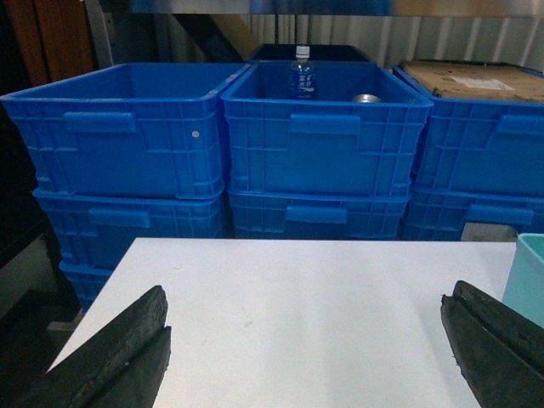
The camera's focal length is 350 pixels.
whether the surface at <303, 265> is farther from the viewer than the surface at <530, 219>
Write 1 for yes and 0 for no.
0

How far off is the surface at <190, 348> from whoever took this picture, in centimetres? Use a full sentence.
The surface at <190, 348> lies at roughly 38.3 cm from the camera.

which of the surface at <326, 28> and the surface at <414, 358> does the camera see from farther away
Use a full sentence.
Of the pair the surface at <326, 28> and the surface at <414, 358>, the one farther out is the surface at <326, 28>.

